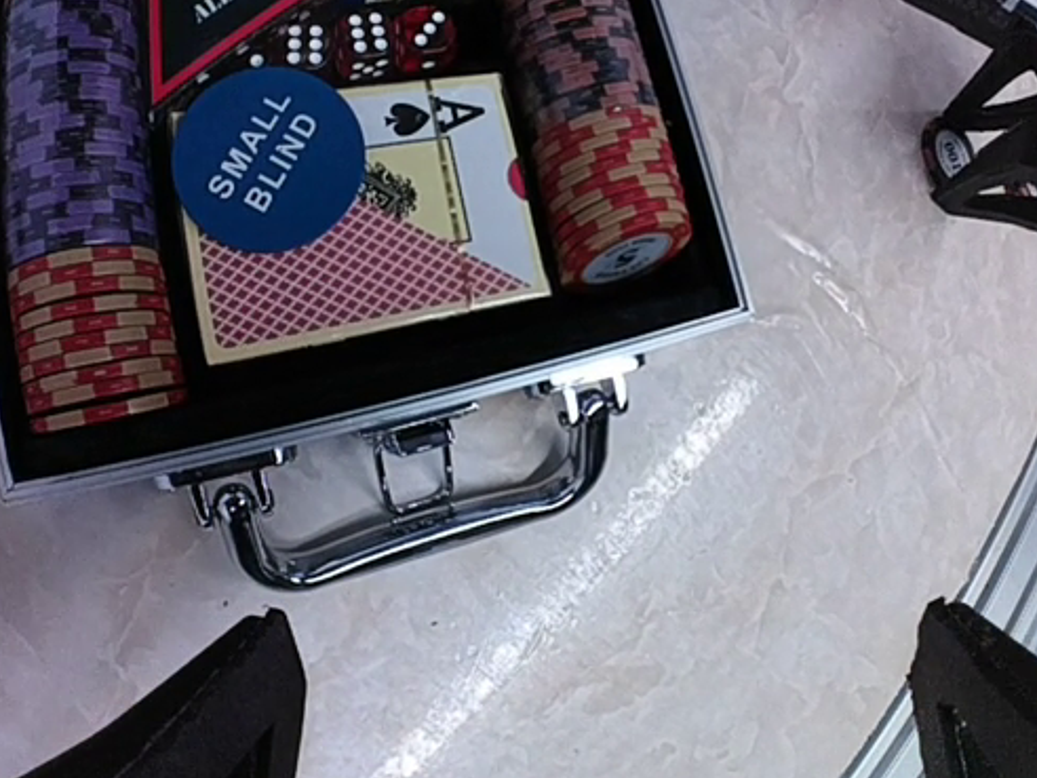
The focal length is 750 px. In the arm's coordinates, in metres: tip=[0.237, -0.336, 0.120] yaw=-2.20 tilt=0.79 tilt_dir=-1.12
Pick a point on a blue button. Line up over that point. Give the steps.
Blue button: pixel (266, 154)
Where the gripper would land: (430, 561)
Offset right in the image ≈ -0.050 m
Offset up in the image ≈ 0.100 m
Image right, in the arm's axes = (cos(yaw), sin(yaw)) = (cos(-2.20), sin(-2.20)) = (-0.589, -0.808)
Image up, in the arm's axes = (-sin(yaw), cos(yaw)) = (0.808, -0.589)
Move = offset right × image right + offset up × image up = -0.050 × (-0.589, -0.808) + 0.100 × (0.808, -0.589) = (0.110, -0.018) m
Goal = tip + move = (0.237, -0.336) + (0.110, -0.018) = (0.347, -0.354) m
Length of the move = √(0.110² + (-0.018)²) = 0.111 m
Lined up before the move (within 0.02 m)? 0.111 ≥ 0.02, so no
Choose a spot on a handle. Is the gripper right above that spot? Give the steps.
Handle: pixel (412, 532)
Where the gripper would land: (430, 561)
Offset right in the image ≈ -0.006 m
Offset up in the image ≈ 0.009 m
Image right, in the arm's axes = (cos(yaw), sin(yaw)) = (cos(-2.20), sin(-2.20)) = (-0.589, -0.808)
Image up, in the arm's axes = (-sin(yaw), cos(yaw)) = (0.808, -0.589)
Move = offset right × image right + offset up × image up = -0.006 × (-0.589, -0.808) + 0.009 × (0.808, -0.589) = (0.011, 0.000) m
Goal = tip + move = (0.237, -0.336) + (0.011, 0.000) = (0.248, -0.336) m
Length of the move = √(0.011² + 0.000²) = 0.011 m
Lined up (within 0.02 m)? 0.011 < 0.02, so yes
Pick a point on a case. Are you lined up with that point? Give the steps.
Case: pixel (393, 386)
Where the gripper would land: (430, 561)
Offset right in the image ≈ -0.015 m
Offset up in the image ≈ 0.046 m
Image right, in the arm's axes = (cos(yaw), sin(yaw)) = (cos(-2.20), sin(-2.20)) = (-0.589, -0.808)
Image up, in the arm's axes = (-sin(yaw), cos(yaw)) = (0.808, -0.589)
Move = offset right × image right + offset up × image up = -0.015 × (-0.589, -0.808) + 0.046 × (0.808, -0.589) = (0.046, -0.015) m
Goal = tip + move = (0.237, -0.336) + (0.046, -0.015) = (0.283, -0.351) m
Length of the move = √(0.046² + (-0.015)²) = 0.048 m
Lined up (within 0.02 m)? 0.048 ≥ 0.02, so no
